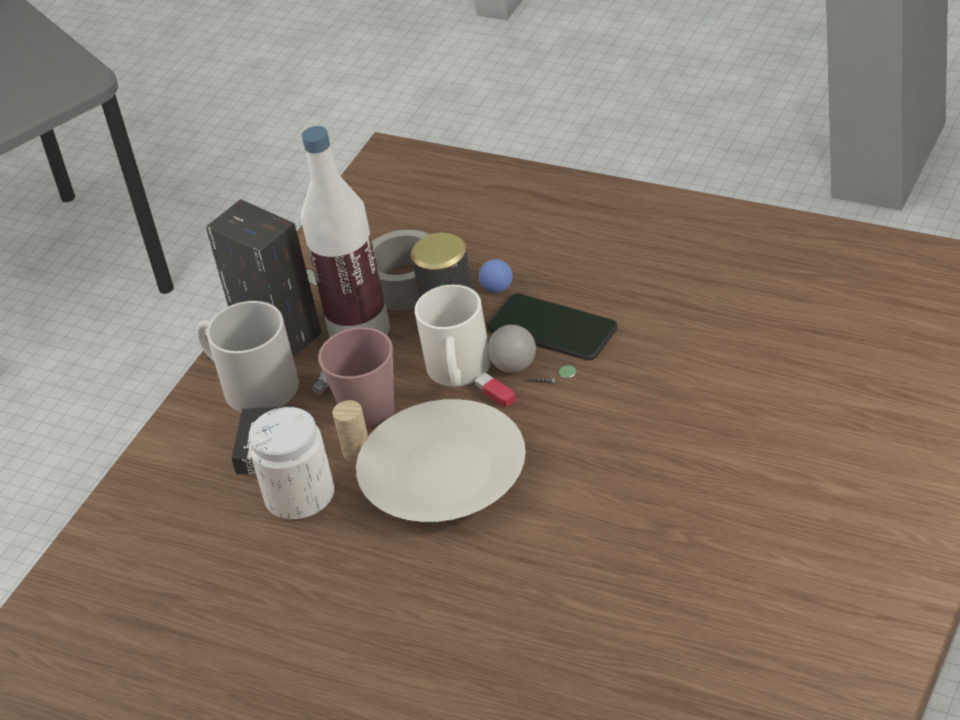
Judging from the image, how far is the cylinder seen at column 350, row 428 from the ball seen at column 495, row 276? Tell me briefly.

~0.31 metres

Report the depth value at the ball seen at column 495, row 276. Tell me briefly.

Approximately 2.61 metres.

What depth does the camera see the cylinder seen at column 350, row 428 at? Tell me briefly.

Around 2.41 metres.

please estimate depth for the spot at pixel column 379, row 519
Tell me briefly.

Looks like 2.38 metres.

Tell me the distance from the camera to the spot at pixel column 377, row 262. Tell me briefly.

Looks like 2.67 metres.

